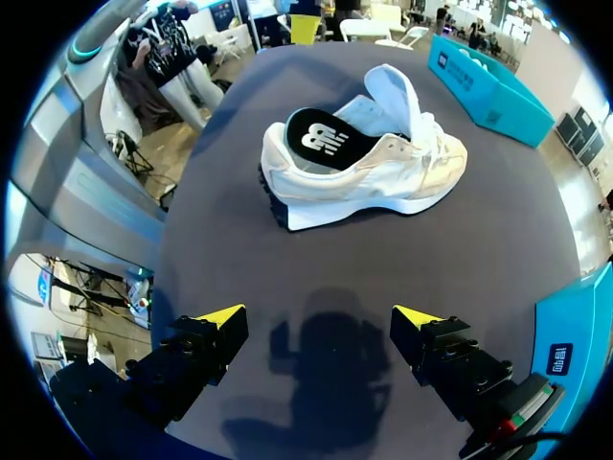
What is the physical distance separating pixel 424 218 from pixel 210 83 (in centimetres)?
173.2

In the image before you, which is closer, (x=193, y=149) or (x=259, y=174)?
(x=259, y=174)

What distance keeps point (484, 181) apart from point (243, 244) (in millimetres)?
409

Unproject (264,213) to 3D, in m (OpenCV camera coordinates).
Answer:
(-0.075, -0.030, 0.267)

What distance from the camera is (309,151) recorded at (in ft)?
0.635

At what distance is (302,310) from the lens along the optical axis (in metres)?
0.219

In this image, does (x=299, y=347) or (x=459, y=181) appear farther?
(x=459, y=181)

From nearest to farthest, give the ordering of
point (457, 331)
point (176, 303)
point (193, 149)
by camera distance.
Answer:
point (457, 331) → point (176, 303) → point (193, 149)

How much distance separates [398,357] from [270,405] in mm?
166

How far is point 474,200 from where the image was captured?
0.823ft

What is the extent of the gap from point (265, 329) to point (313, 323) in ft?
0.189

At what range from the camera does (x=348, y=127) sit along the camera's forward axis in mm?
205

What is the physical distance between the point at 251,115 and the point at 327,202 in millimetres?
302

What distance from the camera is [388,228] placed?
0.246 m

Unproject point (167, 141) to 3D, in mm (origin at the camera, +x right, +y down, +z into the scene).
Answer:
(-1722, -1062, 1600)

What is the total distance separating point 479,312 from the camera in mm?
193

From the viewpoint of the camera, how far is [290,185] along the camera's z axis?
0.611 feet

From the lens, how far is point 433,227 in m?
0.241

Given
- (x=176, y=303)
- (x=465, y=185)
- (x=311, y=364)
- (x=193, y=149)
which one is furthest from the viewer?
(x=193, y=149)

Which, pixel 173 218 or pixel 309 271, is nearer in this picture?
pixel 309 271

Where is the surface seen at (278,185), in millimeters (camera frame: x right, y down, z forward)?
(-41, -49, 192)

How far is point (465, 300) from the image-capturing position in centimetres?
20.2

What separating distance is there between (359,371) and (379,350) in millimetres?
34
